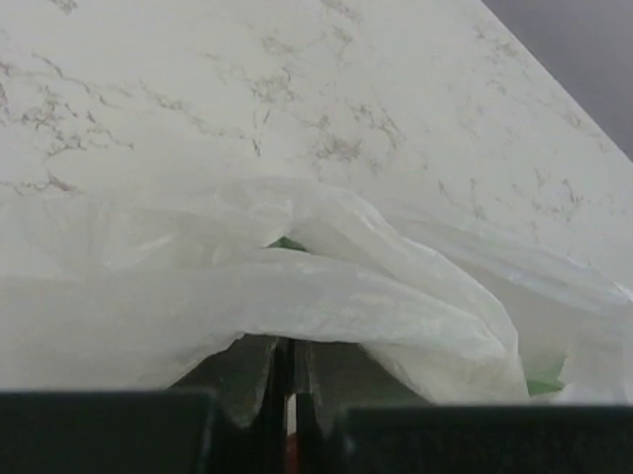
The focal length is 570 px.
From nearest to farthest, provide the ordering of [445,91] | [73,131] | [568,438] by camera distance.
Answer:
[568,438] < [73,131] < [445,91]

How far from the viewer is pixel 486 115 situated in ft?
1.628

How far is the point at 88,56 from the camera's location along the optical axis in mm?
392

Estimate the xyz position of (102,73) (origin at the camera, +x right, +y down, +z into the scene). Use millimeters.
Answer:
(-150, -114, 390)

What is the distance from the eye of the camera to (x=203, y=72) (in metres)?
0.418

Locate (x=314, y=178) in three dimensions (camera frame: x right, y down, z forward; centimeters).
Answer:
(-0.2, -4.2, 41.0)

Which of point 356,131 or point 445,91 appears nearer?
point 356,131

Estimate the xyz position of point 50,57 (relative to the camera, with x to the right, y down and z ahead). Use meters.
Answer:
(-0.183, -0.123, 0.382)

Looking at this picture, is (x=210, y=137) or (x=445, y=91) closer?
(x=210, y=137)

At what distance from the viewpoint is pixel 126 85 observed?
0.393 metres

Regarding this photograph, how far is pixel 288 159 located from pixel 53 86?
0.546 ft

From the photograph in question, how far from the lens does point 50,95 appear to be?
1.214 feet

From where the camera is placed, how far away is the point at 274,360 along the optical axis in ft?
0.319

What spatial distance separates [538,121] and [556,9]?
0.148 metres

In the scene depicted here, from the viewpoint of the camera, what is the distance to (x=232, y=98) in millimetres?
417

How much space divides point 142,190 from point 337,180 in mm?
139

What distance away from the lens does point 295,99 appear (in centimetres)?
43.5

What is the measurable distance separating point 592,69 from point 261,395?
60.4 centimetres

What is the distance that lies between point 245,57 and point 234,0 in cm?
6.0

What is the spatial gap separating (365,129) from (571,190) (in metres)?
0.189

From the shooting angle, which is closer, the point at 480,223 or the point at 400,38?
the point at 480,223

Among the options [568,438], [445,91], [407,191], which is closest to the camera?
[568,438]

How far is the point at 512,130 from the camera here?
19.60 inches
